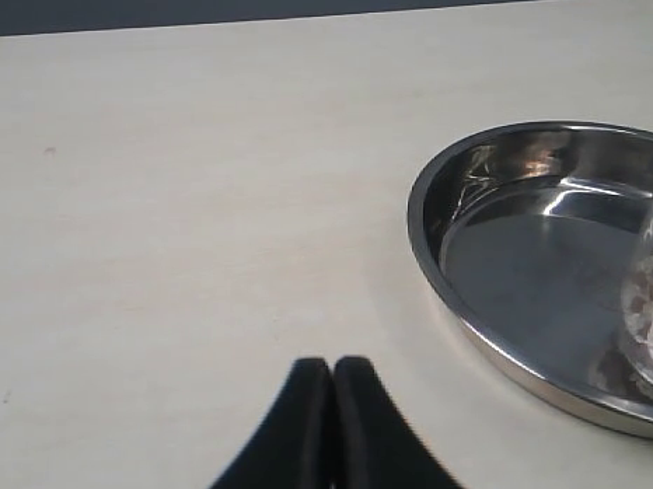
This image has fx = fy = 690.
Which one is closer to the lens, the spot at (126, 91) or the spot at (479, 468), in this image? Going with the spot at (479, 468).
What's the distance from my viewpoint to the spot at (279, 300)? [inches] The depth is 14.6 in.
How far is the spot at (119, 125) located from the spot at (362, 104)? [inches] About 7.3 in apart.
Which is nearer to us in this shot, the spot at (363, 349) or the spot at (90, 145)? Going with the spot at (363, 349).
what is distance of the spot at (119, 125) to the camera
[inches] About 19.7 in.
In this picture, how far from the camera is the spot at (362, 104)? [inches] Estimated at 21.2 in.
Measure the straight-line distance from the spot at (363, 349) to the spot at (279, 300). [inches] 2.2 in or so.
